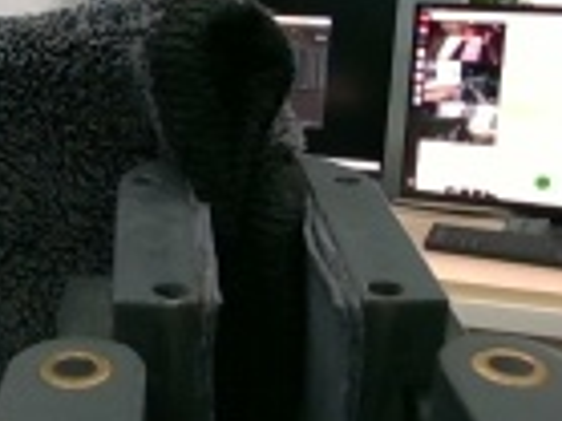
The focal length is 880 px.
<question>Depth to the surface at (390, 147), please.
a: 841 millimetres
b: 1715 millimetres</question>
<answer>b</answer>
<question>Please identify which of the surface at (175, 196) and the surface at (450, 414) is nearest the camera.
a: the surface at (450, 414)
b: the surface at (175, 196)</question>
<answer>a</answer>
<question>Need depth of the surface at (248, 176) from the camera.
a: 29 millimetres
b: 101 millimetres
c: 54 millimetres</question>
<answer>b</answer>
